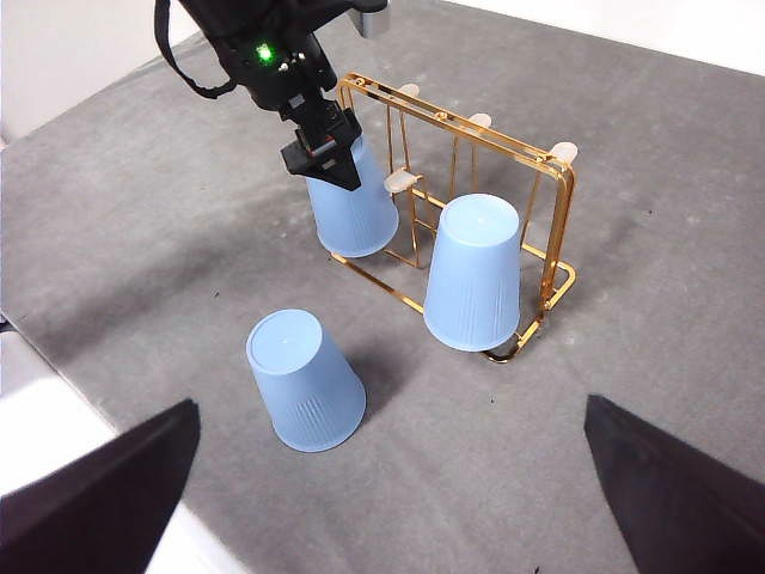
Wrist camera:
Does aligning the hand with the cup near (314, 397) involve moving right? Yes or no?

no

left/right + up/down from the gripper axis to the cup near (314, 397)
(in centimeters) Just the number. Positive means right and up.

(-5.7, -14.9)

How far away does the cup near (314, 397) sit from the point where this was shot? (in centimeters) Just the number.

39.8

